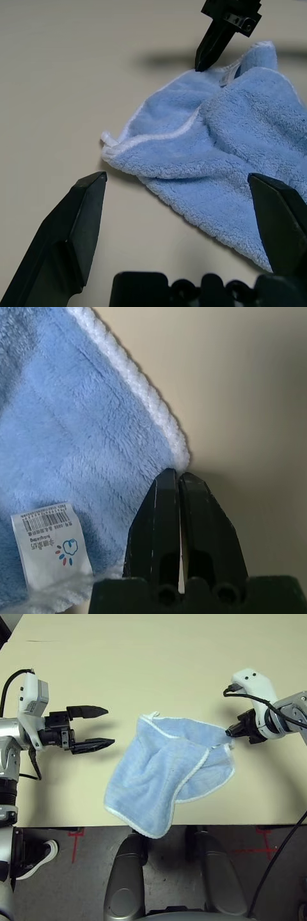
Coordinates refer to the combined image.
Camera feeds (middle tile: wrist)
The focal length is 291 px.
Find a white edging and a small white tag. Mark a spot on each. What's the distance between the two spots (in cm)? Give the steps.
White edging: pixel (136, 382), depth ≈ 11.4 cm
Small white tag: pixel (52, 542), depth ≈ 11.5 cm
Gap in the image plane ≈ 7.1 cm
Depth gap = 11.5 - 11.4 = 0.1 cm
Total distance = sqrt(gap in the image plane^2 + depth gap^2) = sqrt(7.1^2 + 0.1^2) = 7.1 cm
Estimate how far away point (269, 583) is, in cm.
6.4
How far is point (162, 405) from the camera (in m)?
0.117
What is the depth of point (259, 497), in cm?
12.1
